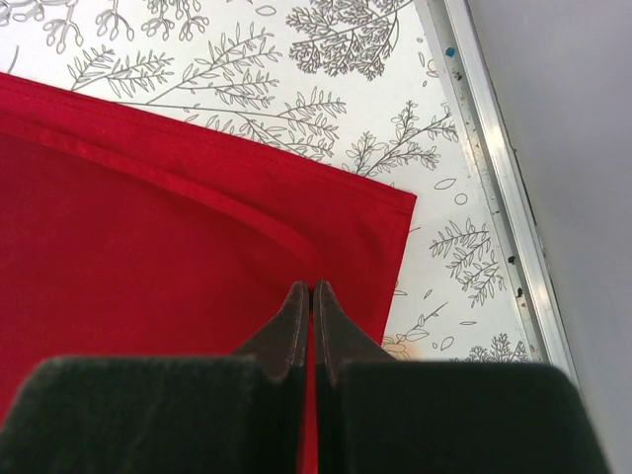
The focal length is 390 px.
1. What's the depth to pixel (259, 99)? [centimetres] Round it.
19
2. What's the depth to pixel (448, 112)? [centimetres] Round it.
19
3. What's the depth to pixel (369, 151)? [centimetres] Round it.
19
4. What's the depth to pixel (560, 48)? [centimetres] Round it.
17
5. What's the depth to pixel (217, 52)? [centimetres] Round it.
18
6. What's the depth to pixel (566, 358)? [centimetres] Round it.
22
